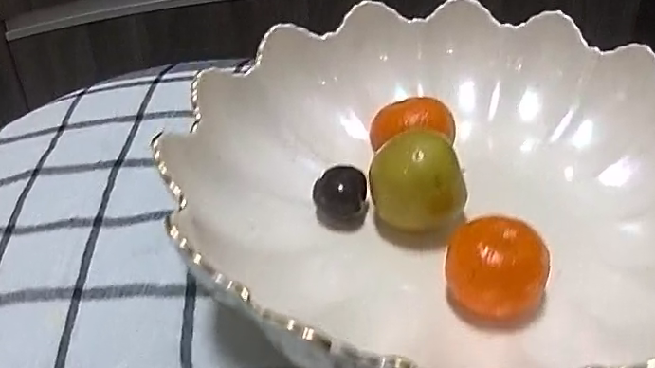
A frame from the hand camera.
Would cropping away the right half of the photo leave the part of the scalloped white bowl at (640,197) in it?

No.

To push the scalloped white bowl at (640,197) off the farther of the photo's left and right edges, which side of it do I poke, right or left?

Right.

